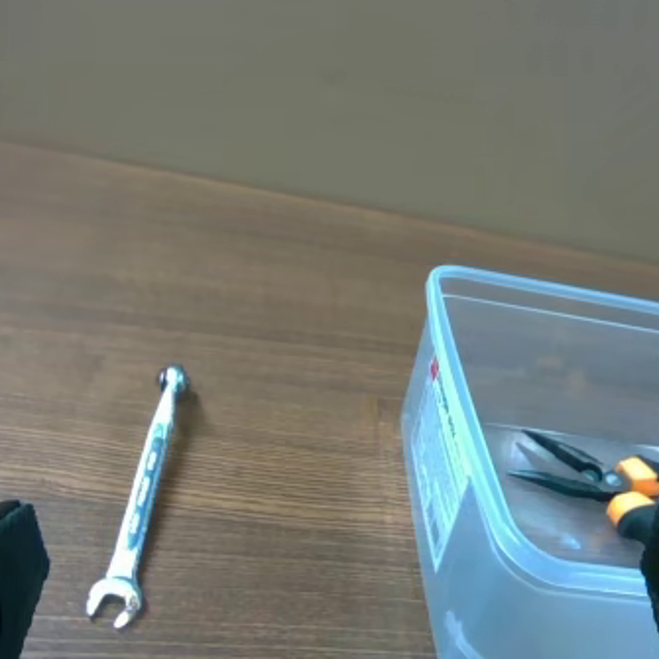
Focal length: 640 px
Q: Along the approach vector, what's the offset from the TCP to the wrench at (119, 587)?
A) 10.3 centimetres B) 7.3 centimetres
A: A
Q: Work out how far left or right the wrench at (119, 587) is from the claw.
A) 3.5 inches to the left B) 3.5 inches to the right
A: A
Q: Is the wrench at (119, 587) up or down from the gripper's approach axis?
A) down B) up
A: A
